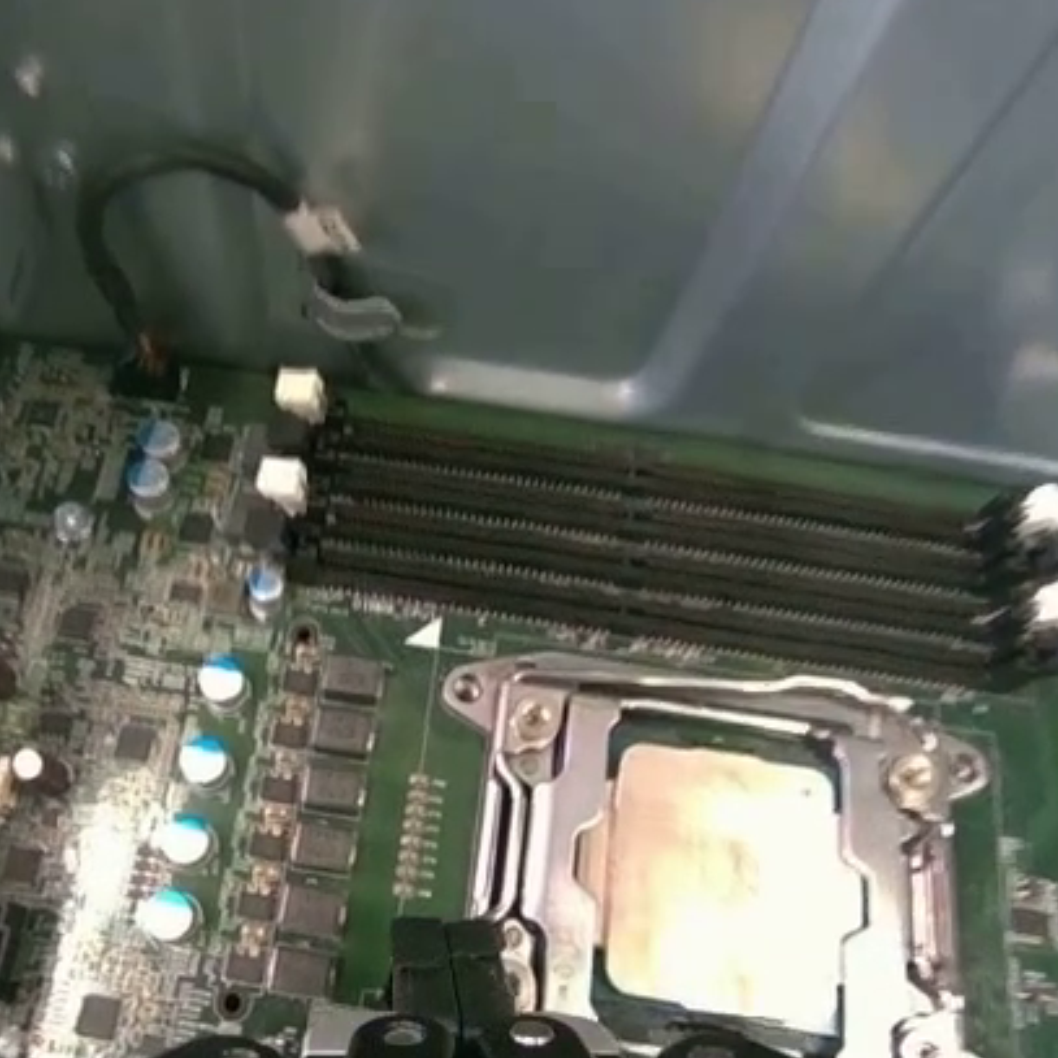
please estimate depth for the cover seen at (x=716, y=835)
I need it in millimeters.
About 178 mm from the camera.
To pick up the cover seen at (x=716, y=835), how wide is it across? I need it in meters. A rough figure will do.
Something like 0.05 m.
